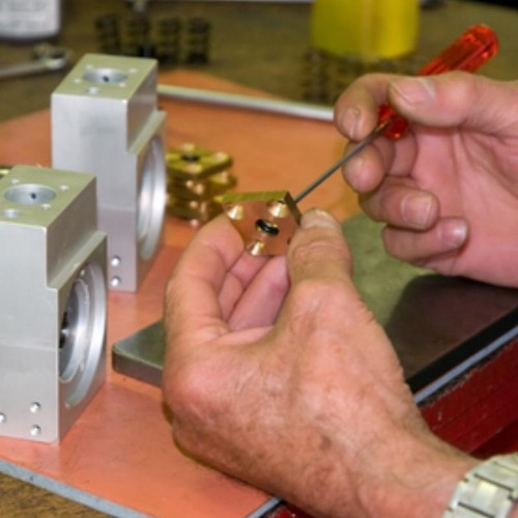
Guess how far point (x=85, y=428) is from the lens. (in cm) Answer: approx. 76.0 centimeters
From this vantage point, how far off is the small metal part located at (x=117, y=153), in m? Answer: approx. 0.842 meters
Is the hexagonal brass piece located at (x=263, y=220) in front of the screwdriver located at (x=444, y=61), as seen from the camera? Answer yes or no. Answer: yes
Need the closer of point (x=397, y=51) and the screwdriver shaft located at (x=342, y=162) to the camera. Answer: the screwdriver shaft located at (x=342, y=162)
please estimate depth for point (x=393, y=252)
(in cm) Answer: approx. 90.2 centimeters
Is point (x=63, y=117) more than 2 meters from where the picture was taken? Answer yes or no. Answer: no
